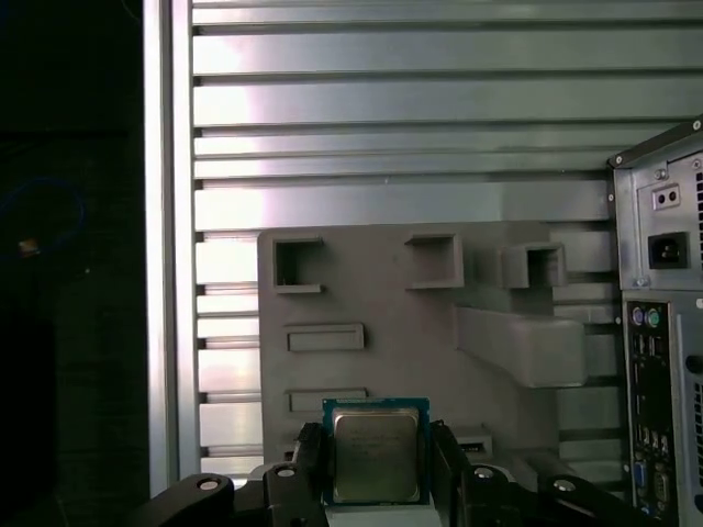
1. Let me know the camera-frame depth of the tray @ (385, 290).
Roughly 32.0 centimeters.
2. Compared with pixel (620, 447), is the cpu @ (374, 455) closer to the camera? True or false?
True.
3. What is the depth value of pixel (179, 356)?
Around 32.1 centimeters.
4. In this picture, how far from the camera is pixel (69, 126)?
It's about 114.8 centimeters away.
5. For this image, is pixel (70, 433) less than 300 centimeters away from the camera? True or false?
True.
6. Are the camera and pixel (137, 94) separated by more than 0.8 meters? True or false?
True.
